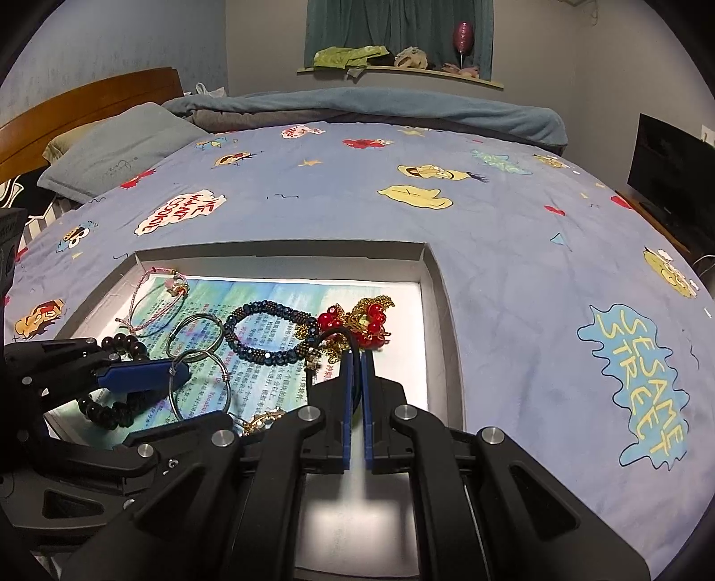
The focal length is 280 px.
[INFO] the spot at (x=545, y=274) observed depth (mm): 209
[INFO] the spot at (x=428, y=401) vs the spot at (x=340, y=512) farther: spot at (x=428, y=401)
[INFO] camera range to the spot at (x=205, y=149) (mm): 697
